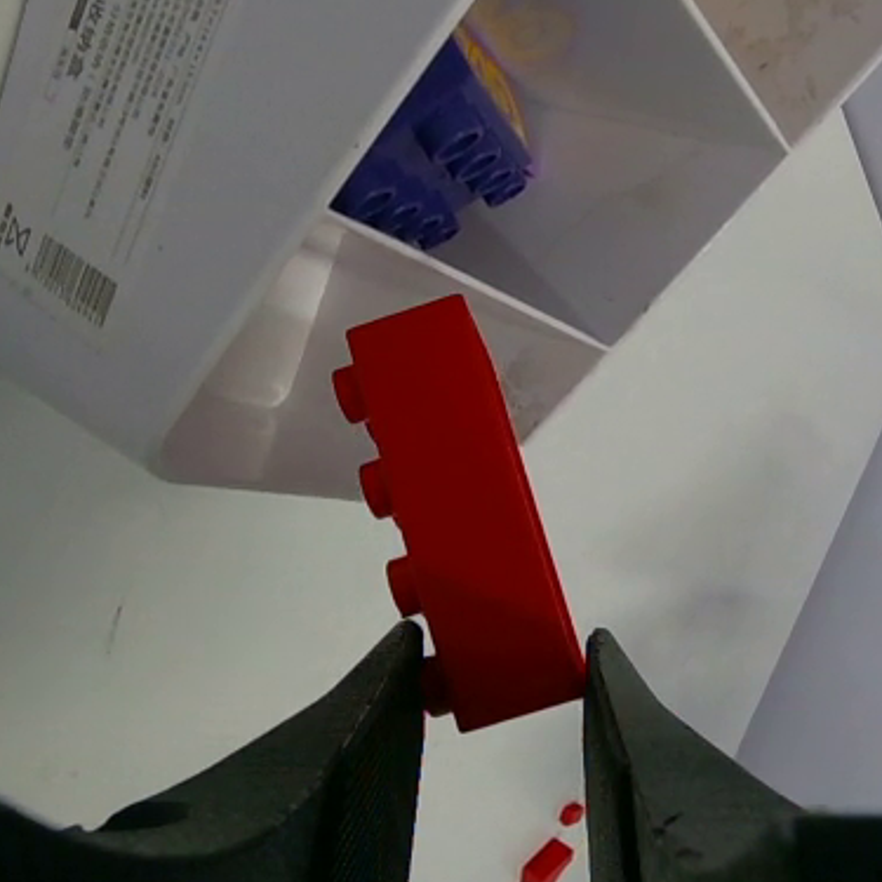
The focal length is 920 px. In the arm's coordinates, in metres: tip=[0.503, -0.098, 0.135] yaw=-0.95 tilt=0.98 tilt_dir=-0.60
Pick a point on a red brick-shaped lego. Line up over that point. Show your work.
Red brick-shaped lego: at (464, 511)
Where the gripper would land: (79, 422)
Error right in the image ≈ -0.003 m
Error up in the image ≈ 0.025 m, ignoring height (the point only appears below the landing spot because of the viewpoint)
Image right, in the arm's axes = (cos(yaw), sin(yaw)) = (cos(-0.95), sin(-0.95)) = (0.582, -0.813)
Image up, in the arm's axes = (-sin(yaw), cos(yaw)) = (0.813, 0.582)
Move = error right * image right + error up * image up = -0.003 * (0.582, -0.813) + 0.025 * (0.813, 0.582) = (0.019, 0.017) m
Target = tip + move = (0.503, -0.098) + (0.019, 0.017) = (0.522, -0.081) m
Length of the move = sqrt(0.019^2 + 0.017^2) = 0.025 m
Already lined up (within 0.02 m)? 0.025 >= 0.02, so no
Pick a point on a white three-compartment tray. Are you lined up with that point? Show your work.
White three-compartment tray: at (144, 215)
Where the gripper would land: (79, 422)
Error right in the image ≈ -0.008 m, ignoring height (the point only appears right of the landing spot because of the viewpoint)
Error up in the image ≈ 0.058 m
Image right, in the arm's axes = (cos(yaw), sin(yaw)) = (cos(-0.95), sin(-0.95)) = (0.582, -0.813)
Image up, in the arm's axes = (-sin(yaw), cos(yaw)) = (0.813, 0.582)
Move = error right * image right + error up * image up = -0.008 * (0.582, -0.813) + 0.058 * (0.813, 0.582) = (0.042, 0.040) m
Target = tip + move = (0.503, -0.098) + (0.042, 0.040) = (0.545, -0.058) m
Length of the move = sqrt(0.042^2 + 0.040^2) = 0.058 m
Lined up (within 0.02 m)? 0.058 >= 0.02, so no
